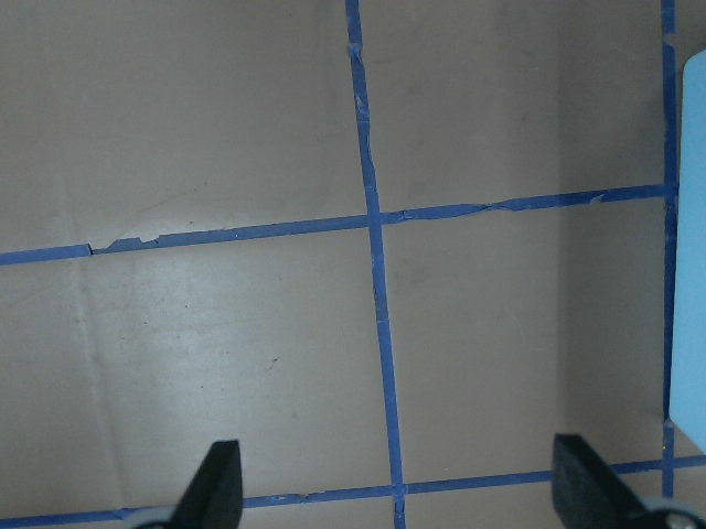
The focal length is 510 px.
Operator: need distance pixel column 652, row 235 to pixel column 514, row 86
Measure in centimetres.
Robot: ~16.5 centimeters.
Operator: Estimate the distance between the camera and pixel column 9, row 23. Measure in centimetres.
Robot: ~38.3 centimeters.
Operator: Pixel column 136, row 58 and pixel column 9, row 23: distance in centimetres?
Robot: ~9.9 centimeters.
